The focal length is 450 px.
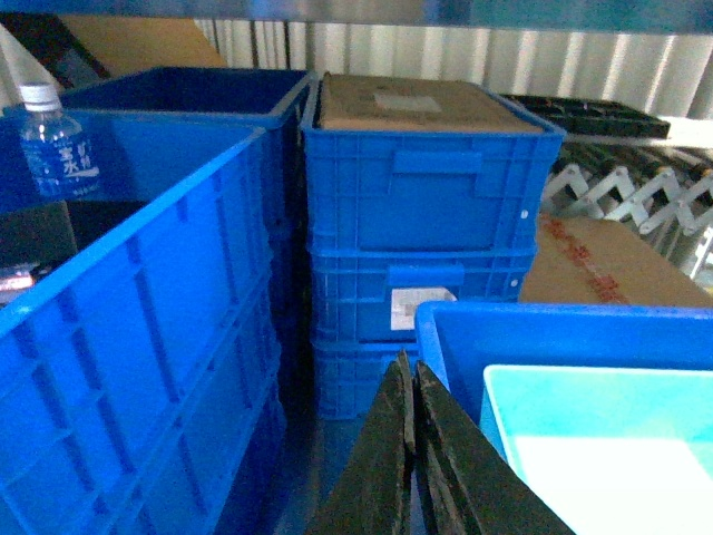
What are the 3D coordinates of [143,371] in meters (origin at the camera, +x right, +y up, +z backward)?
(-0.154, -0.064, -0.308)

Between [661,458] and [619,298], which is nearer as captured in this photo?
[661,458]

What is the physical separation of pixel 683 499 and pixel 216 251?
20.70 inches

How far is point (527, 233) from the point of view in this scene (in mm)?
605

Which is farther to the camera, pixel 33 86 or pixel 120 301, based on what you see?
pixel 33 86

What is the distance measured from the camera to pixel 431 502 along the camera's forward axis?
3.11 inches

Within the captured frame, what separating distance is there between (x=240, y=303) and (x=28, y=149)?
270 millimetres

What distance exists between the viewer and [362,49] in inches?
57.65

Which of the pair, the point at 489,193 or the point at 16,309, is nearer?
the point at 16,309

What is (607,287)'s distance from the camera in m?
0.807

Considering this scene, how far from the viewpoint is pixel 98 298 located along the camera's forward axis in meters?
0.251

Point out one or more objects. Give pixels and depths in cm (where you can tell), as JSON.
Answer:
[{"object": "water bottle", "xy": [57, 145]}, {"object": "tall blue crate wall", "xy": [134, 334], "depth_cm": 29.2}, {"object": "cardboard sheet", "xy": [418, 107], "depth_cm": 66.0}]

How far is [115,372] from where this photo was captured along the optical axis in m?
0.277

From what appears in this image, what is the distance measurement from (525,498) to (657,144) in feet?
4.381

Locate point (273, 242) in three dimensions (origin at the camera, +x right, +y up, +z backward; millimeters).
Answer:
(-131, 51, -625)

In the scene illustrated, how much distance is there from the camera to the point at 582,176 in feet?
3.438

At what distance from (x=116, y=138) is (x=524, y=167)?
501 mm

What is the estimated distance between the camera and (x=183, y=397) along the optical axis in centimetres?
36.0
